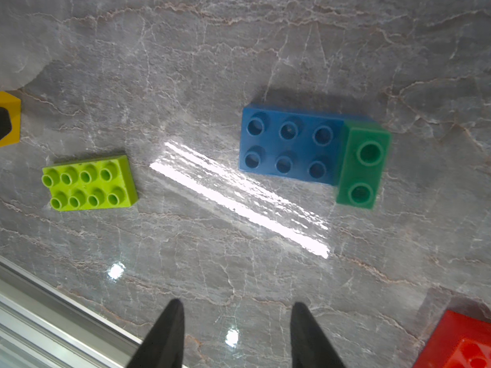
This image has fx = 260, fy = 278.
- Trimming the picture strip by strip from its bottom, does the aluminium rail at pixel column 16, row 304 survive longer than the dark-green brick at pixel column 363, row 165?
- no
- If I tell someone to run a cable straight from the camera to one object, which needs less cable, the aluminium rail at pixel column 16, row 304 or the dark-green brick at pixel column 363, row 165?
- the dark-green brick
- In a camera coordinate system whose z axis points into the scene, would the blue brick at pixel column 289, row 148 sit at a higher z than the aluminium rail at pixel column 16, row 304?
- no
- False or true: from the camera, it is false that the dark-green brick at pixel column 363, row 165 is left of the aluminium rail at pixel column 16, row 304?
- true
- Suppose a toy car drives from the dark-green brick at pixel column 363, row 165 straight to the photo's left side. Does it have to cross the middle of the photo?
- yes
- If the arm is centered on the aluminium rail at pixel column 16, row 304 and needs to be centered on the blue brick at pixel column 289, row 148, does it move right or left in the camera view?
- right
